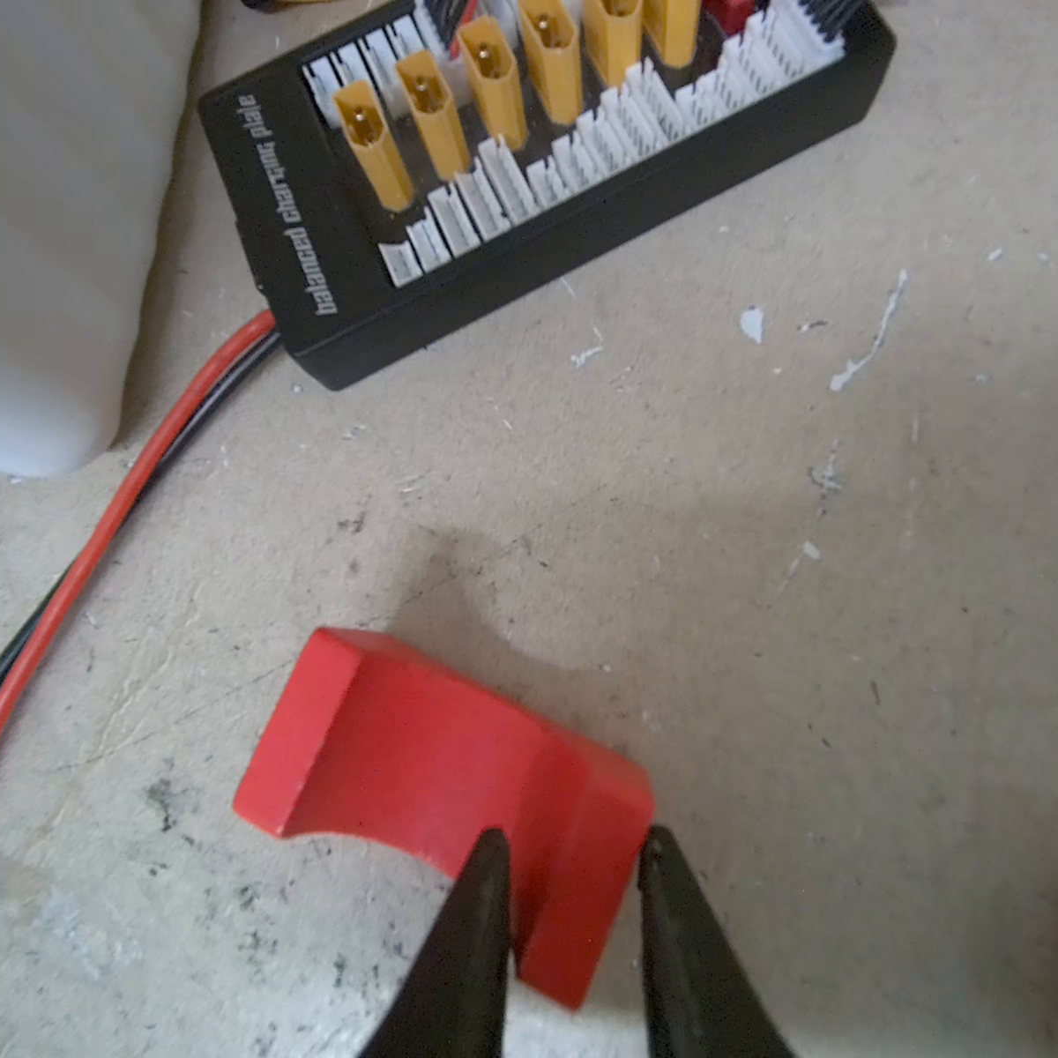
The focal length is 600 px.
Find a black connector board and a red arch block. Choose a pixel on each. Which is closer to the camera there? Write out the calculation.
Black connector board: pixel (368, 277), depth ≈ 12.3 cm
Red arch block: pixel (398, 755), depth ≈ 10.2 cm
Compare the depths: 10.2 < 12.3
Closer to the camera: red arch block
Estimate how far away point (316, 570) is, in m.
0.130
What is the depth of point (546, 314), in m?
0.137
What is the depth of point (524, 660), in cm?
12.3
